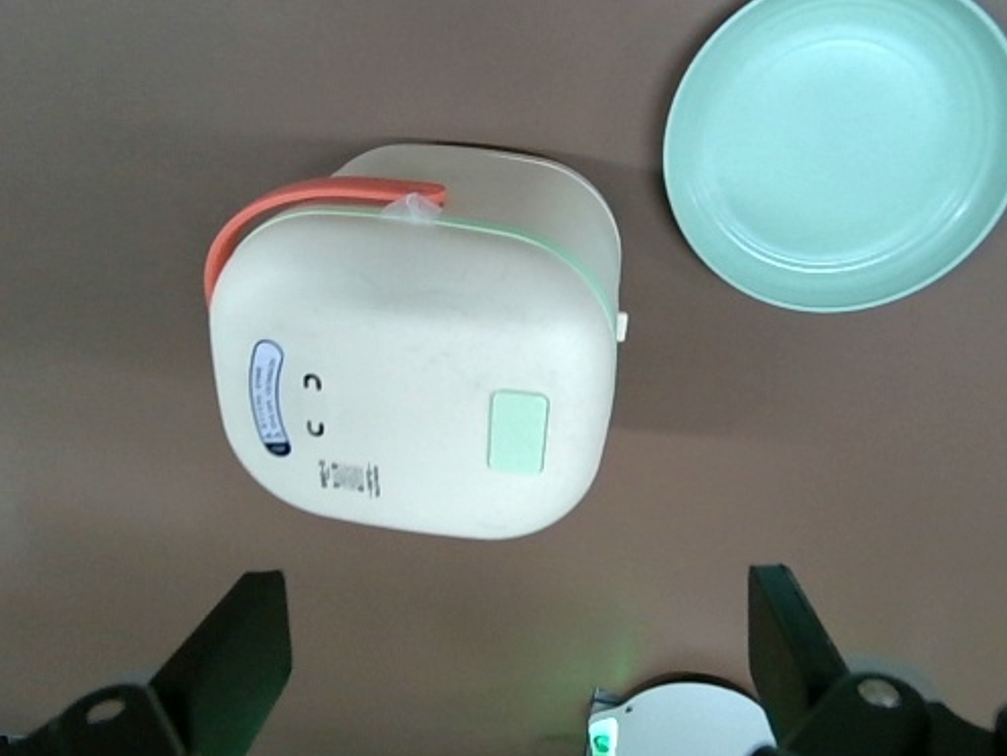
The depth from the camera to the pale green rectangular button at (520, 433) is 35cm.
